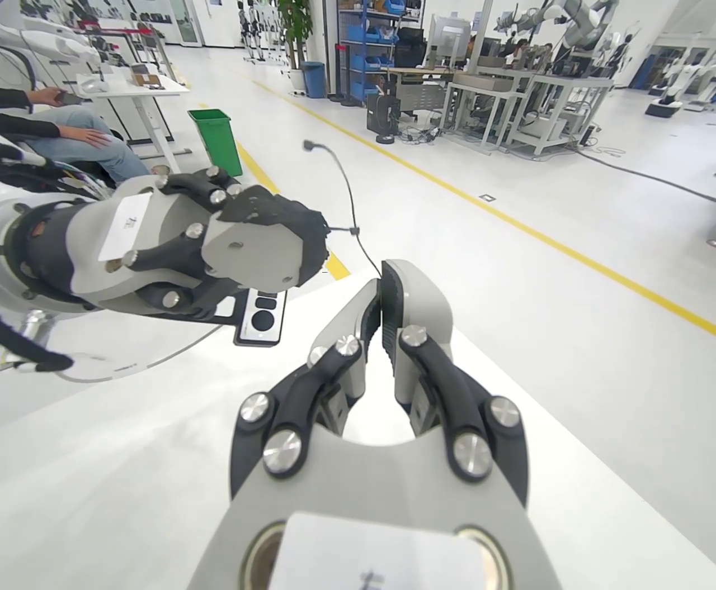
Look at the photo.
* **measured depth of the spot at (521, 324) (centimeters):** 129.6
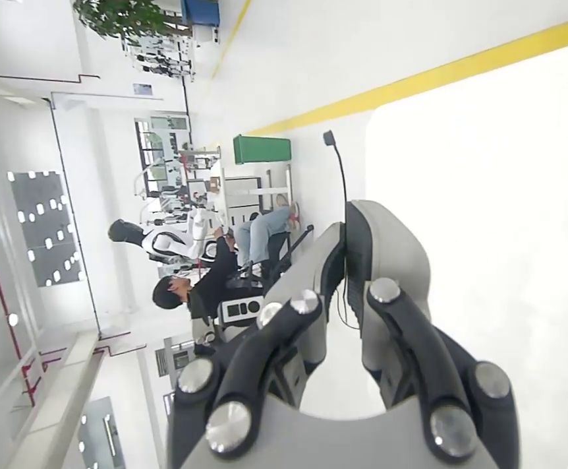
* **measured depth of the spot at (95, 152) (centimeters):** 626.7
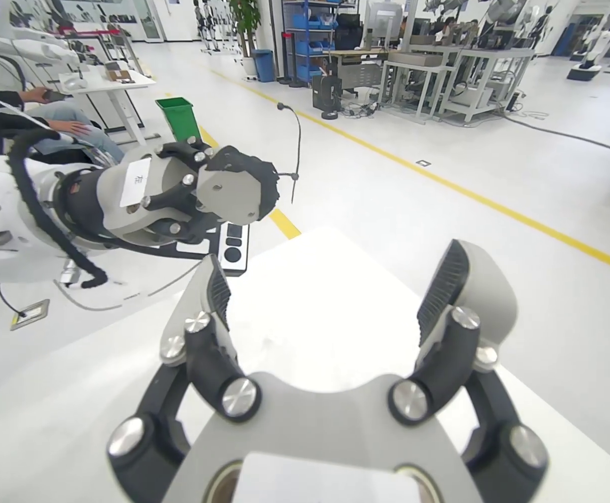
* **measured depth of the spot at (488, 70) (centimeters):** 244.1
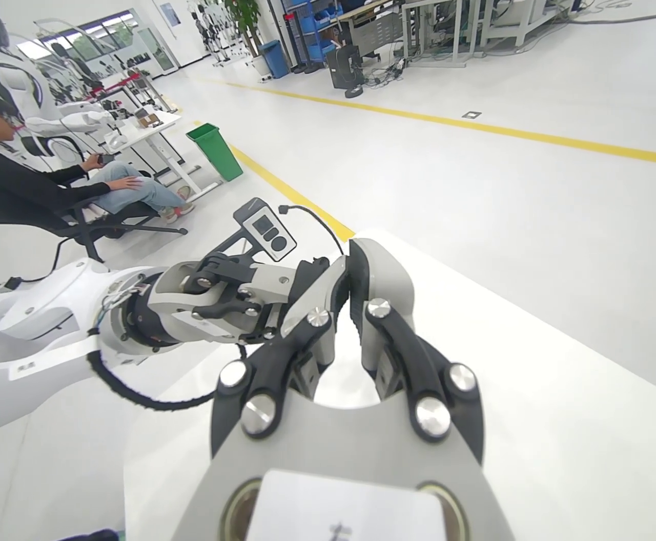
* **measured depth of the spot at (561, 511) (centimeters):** 22.7
